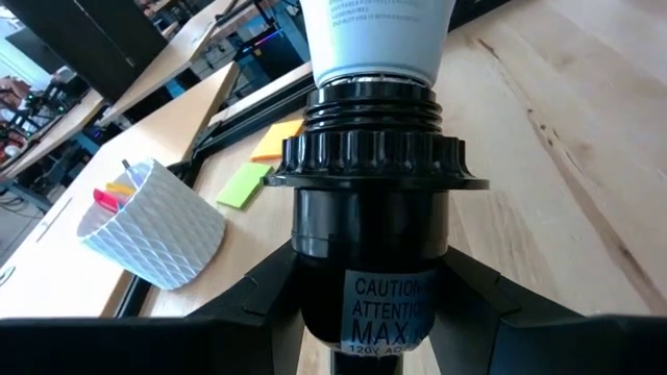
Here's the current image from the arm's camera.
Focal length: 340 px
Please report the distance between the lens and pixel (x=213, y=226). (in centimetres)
42 centimeters
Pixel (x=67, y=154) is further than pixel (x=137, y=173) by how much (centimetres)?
266 centimeters
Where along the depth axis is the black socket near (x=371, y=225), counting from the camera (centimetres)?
7 centimeters
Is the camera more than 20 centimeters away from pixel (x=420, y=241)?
No
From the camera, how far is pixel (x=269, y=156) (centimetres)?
51 centimeters
